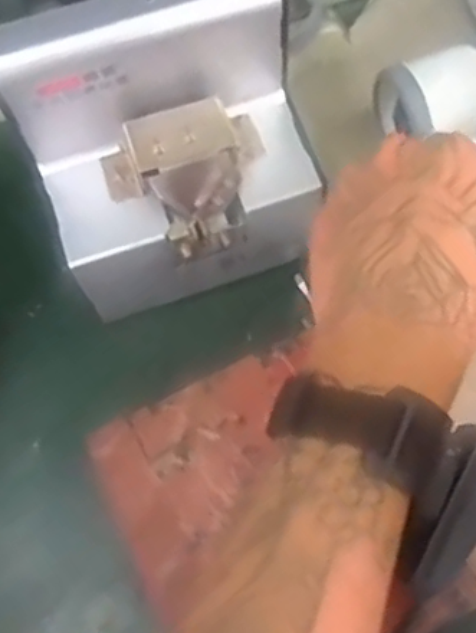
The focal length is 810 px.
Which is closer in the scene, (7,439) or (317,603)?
(317,603)

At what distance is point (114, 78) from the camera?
0.341 metres

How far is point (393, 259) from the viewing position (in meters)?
0.315

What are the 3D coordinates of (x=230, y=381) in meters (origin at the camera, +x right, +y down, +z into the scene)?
(-0.003, 0.030, 0.378)

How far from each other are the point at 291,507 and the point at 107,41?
19.7cm

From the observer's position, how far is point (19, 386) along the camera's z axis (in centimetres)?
41.9

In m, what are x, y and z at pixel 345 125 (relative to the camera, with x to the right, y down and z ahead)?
(0.064, -0.112, 0.477)

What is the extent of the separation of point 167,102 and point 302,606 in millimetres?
229

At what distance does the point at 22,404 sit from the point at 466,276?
0.230m

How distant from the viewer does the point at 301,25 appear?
48.5 centimetres

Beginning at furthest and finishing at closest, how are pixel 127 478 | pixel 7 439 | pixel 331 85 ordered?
pixel 331 85 → pixel 7 439 → pixel 127 478

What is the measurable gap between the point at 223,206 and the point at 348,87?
0.160 m

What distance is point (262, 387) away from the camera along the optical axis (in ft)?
1.234

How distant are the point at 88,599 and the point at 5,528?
0.172ft

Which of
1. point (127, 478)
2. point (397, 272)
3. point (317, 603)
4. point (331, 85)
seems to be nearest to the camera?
point (317, 603)

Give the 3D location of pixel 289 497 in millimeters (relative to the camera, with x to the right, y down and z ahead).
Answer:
(18, 63, 281)

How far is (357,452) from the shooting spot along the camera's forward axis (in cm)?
28.3

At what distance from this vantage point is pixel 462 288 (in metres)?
0.313

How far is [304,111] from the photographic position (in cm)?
47.7

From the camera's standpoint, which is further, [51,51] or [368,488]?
[51,51]

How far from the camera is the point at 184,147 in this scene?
1.165 feet

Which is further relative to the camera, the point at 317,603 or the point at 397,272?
the point at 397,272
